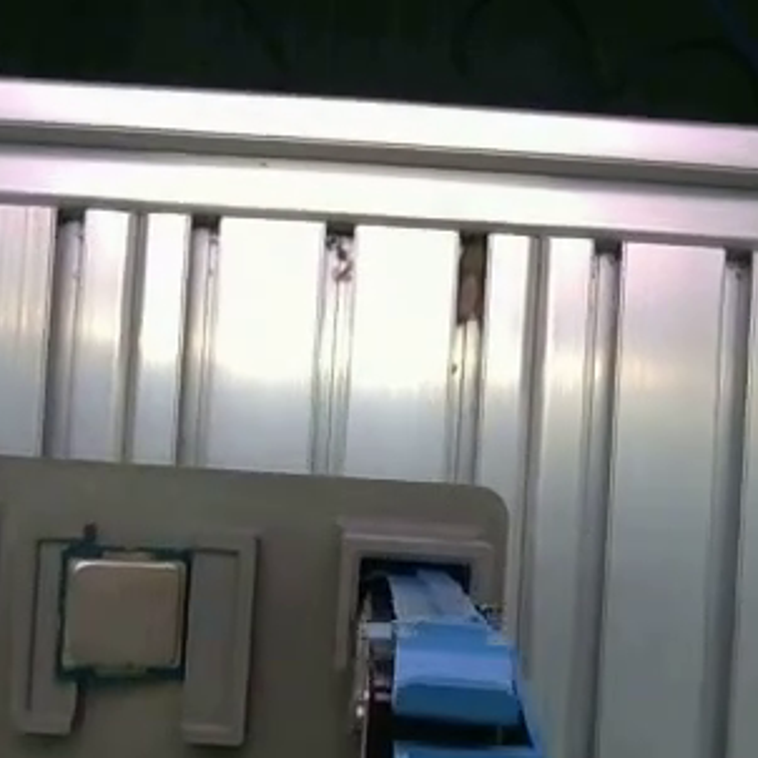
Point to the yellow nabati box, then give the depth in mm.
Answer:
not found
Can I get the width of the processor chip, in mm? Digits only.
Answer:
33
